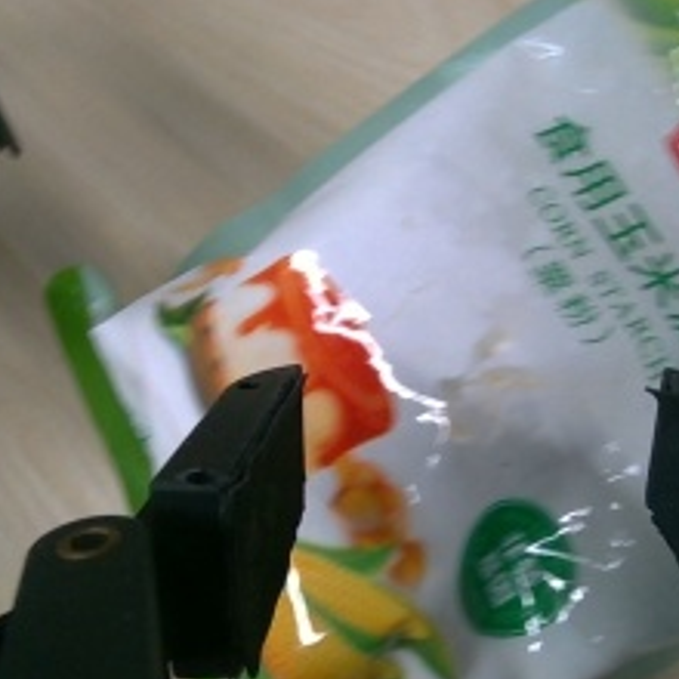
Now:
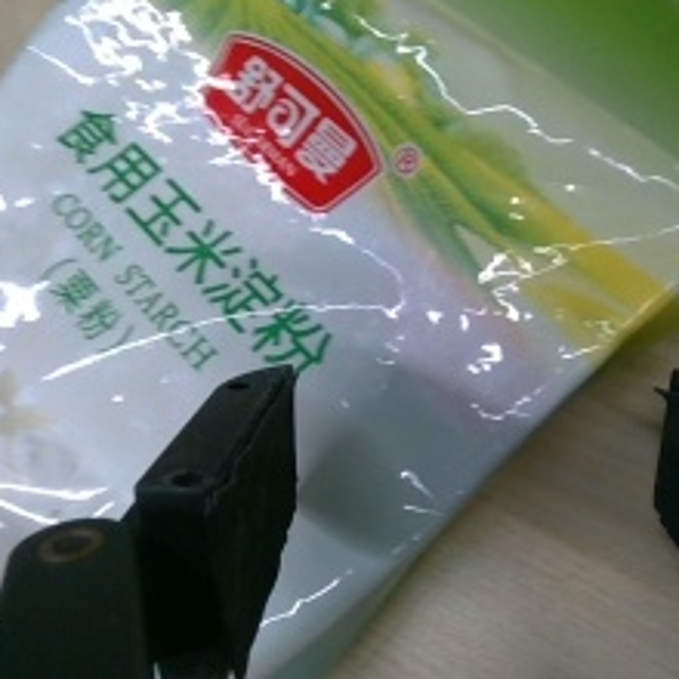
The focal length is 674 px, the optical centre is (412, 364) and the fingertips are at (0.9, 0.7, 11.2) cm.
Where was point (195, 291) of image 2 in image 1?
[658, 314]
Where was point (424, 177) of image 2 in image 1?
out of view
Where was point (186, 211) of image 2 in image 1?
[649, 237]
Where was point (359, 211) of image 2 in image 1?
out of view
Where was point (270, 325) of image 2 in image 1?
out of view
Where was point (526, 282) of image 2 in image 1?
out of view
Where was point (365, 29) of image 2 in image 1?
out of view
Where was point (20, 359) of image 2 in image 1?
[506, 324]
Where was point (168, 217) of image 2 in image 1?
[632, 238]
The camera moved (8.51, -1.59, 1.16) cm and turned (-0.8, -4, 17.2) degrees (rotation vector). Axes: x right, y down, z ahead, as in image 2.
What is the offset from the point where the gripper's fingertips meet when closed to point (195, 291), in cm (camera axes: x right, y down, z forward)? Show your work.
Same point in image 1: (658, 314)
Lens distortion: small
Without the rotation = (658, 314) rotated by (0.8, 4, -17.2) degrees = (684, 223)
Parallax in x = 684 - 195 = 489 px
Pixels from centre = 684 - 412 = 272 px
Depth = (focal length * move right - pixels from centre * move ahead) / parallax = (674 * 8.51 - 272 * 1.16) / 489 = (5735.74 - 315.52) / 489 = 5420.22 / 489 = 11.1 cm
Right of the camera = (x - centre x) * depth / focal length = (195 - 412) * 11.1 / 674 = -3.6 cm
Down from the camera = (y - centre y) * depth / focal length = (291 - 364) * 11.1 / 674 = -1.2 cm
From the fingertips = (right, down, depth) - fingertips = (-3.6, -1.2, 11.1) - (0.9, 0.7, 11.2) = (-4.5, -1.9, -0.1) cm
Between the fingers? maybe
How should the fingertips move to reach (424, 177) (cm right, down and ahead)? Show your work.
Same point in image 1: out of view, so can't triangulate
Depth: about 10.7 cm
Right of the camera = (x - centre x) * depth / focal length = (424 - 412) * 10.7 / 674 = 0.2 cm
Down from the camera = (y - centre y) * depth / focal length = (177 - 364) * 10.7 / 674 = -3.0 cm
From the fingertips = (right, down, depth) - fingertips = (0.2, -3.0, 10.7) - (0.9, 0.7, 11.2) = (-0.7, -3.7, -0.5) cm
Between the fingers? no
